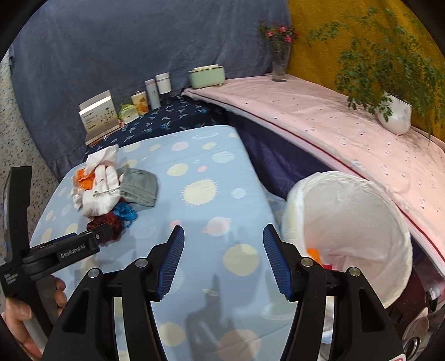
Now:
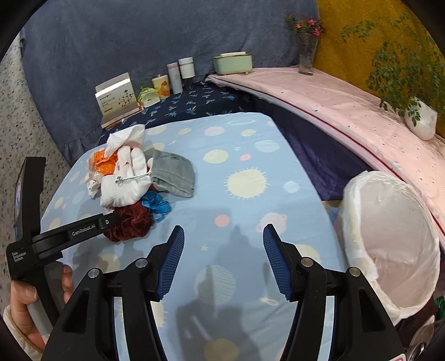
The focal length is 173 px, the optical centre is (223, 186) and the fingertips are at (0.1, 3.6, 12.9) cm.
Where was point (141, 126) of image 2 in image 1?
[113, 147]
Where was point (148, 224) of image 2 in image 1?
[119, 229]
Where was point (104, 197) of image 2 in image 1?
[85, 208]
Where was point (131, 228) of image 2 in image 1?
[105, 233]
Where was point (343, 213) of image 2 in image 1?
[285, 214]
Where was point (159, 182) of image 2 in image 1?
[126, 194]
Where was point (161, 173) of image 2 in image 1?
[127, 187]
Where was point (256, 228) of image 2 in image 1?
[202, 231]
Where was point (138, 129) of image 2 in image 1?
[111, 150]
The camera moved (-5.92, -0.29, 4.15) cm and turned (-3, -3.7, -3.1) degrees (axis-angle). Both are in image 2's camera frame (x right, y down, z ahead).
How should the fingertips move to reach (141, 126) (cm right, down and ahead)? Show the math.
Same point in image 1: (113, 147)
Lens distortion: too large to triangulate
Estimated depth ≈ 26.7 cm
Right of the camera ≈ -14.7 cm
Down from the camera ≈ -10.7 cm
From the fingertips = (right, down, depth) − fingertips = (-14.7, -10.7, 26.7) − (0.1, 3.6, 12.9) = (-14.8, -14.3, 13.8) cm
Between the fingers? no
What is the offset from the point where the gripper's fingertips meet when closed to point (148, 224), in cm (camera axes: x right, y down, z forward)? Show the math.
Same point in image 1: (119, 229)
Lens distortion: too large to triangulate
Estimated depth ≈ 21.9 cm
Right of the camera ≈ -10.5 cm
Down from the camera ≈ 5.2 cm
From the fingertips = (right, down, depth) − fingertips = (-10.5, 5.2, 21.9) − (0.1, 3.6, 12.9) = (-10.6, 1.6, 9.0) cm
Between the fingers? no
